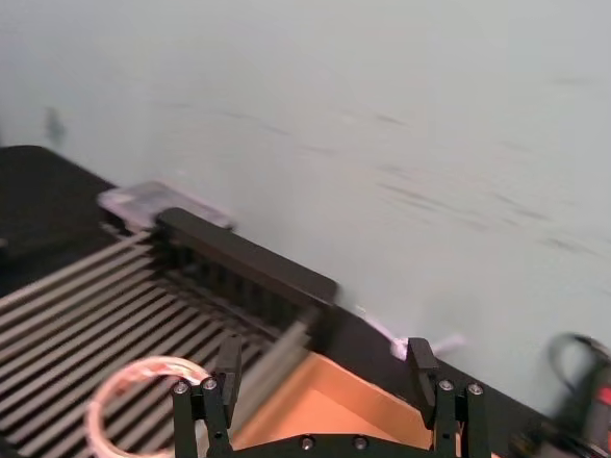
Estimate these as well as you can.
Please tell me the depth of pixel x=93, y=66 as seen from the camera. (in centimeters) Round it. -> 61 cm
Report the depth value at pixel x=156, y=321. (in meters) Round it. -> 0.40 m
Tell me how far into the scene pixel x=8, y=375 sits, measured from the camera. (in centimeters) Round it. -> 34 cm
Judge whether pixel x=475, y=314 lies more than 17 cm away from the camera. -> yes
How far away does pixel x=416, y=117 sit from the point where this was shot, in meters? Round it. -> 0.34 m
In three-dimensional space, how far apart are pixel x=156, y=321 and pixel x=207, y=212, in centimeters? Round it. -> 17 cm
